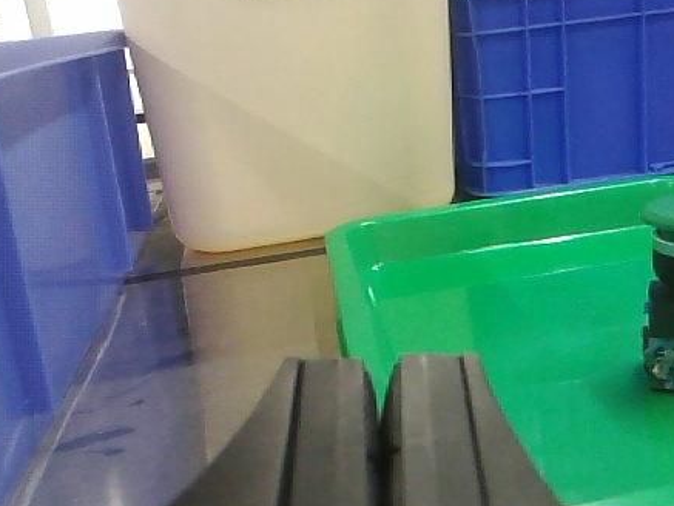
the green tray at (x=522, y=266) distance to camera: 46.7 centimetres
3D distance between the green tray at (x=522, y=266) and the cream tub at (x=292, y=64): 20.8 centimetres
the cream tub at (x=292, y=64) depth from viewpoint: 52.1 centimetres
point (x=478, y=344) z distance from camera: 37.6 centimetres
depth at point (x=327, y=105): 53.4 centimetres
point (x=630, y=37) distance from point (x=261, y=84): 28.4 centimetres
